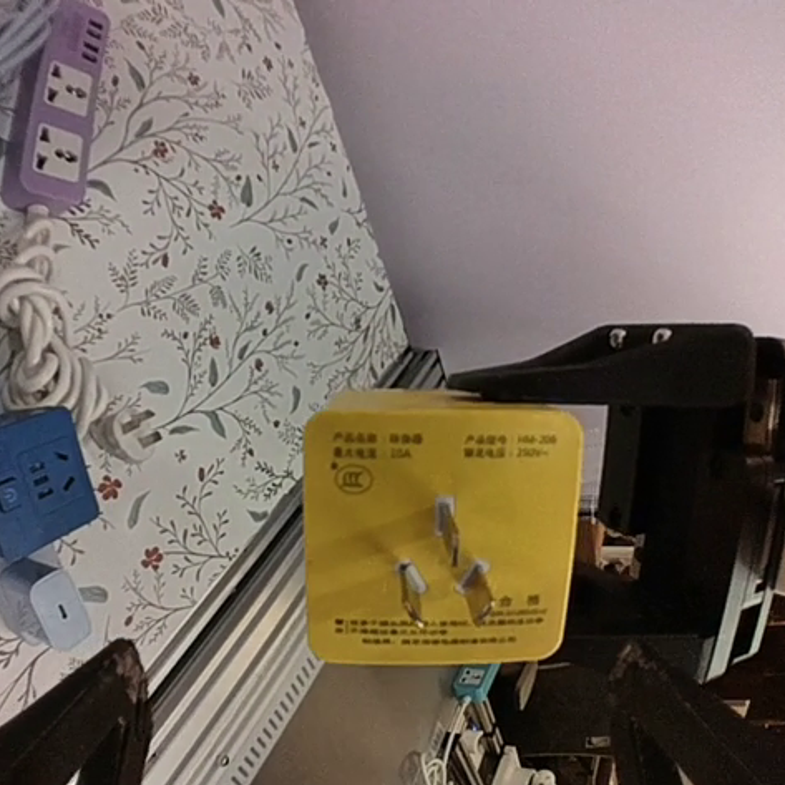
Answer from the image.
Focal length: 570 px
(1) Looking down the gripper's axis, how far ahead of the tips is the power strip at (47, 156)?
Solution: The power strip at (47, 156) is 257 mm ahead.
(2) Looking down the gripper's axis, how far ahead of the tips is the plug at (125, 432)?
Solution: The plug at (125, 432) is 216 mm ahead.
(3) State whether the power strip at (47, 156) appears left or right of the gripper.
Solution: Left, no doubt.
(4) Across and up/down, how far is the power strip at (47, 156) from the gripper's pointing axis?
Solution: Move the gripper 203 mm to the left and 96 mm up.
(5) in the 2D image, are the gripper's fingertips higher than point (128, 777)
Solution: Yes.
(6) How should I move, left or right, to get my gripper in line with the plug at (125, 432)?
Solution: Left, no doubt.
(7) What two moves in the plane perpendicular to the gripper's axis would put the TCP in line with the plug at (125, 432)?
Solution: The in-plane displacement from the gripper axis to the plug at (125, 432) amounts to 153 mm to the left and 70 mm down.
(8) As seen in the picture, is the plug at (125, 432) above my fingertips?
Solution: Yes.
